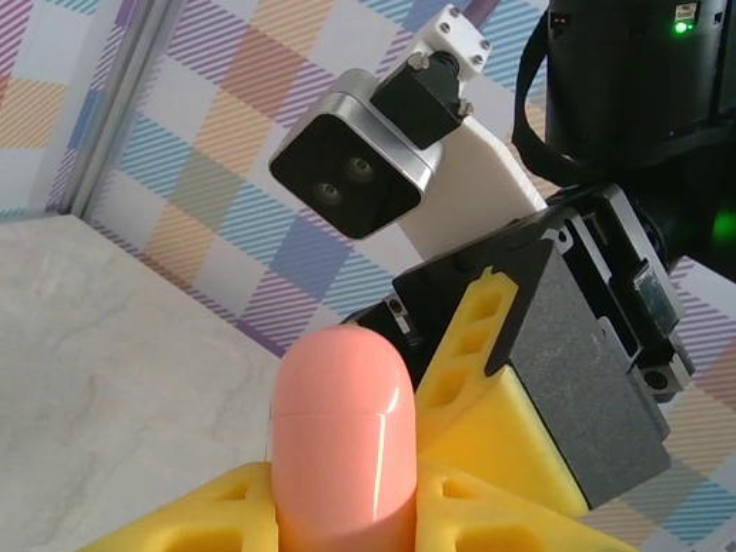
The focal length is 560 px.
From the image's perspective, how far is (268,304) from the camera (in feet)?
2.581

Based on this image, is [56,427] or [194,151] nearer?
[56,427]

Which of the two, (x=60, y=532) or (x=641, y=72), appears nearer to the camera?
(x=641, y=72)

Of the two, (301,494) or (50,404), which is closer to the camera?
(301,494)

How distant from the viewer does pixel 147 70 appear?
2.451ft

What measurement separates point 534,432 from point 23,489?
1.318 ft

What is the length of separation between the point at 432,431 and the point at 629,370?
62 millimetres

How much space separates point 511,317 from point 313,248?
0.649 metres

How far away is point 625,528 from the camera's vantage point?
0.741 metres

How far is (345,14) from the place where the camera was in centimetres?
69.2

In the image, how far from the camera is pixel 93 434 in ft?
1.486

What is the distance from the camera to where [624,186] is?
21.5cm

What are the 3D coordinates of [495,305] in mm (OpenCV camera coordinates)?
(30, 7, 135)

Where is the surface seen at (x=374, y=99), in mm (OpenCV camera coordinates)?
(2, -50, 161)

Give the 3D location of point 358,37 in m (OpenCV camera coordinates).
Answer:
(-0.012, -0.293, 0.694)

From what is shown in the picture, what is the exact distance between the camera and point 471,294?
5.53 inches

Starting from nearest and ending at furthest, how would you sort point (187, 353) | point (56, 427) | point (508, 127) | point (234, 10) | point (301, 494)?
1. point (301, 494)
2. point (56, 427)
3. point (187, 353)
4. point (508, 127)
5. point (234, 10)

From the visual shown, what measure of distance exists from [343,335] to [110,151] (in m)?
0.806

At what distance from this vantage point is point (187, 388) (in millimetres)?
574

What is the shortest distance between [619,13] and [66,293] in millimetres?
595

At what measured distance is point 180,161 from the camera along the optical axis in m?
0.775

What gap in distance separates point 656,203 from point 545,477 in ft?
0.480

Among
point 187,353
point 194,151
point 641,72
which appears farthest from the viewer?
point 194,151
